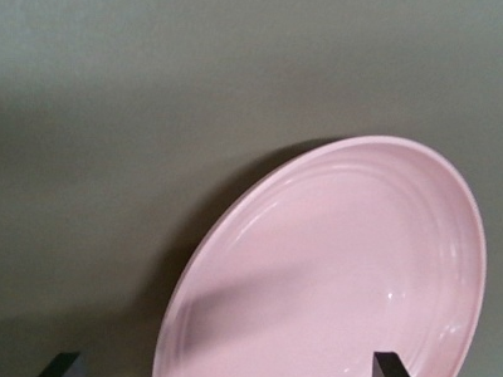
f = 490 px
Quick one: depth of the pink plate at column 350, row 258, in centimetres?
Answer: 25.5 cm
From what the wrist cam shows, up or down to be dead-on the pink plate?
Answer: up
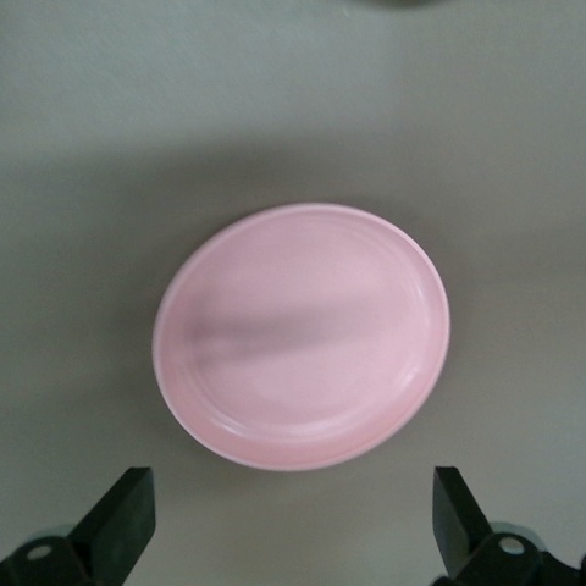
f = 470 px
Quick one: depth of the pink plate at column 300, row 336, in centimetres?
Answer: 33.2 cm
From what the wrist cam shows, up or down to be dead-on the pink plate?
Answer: up
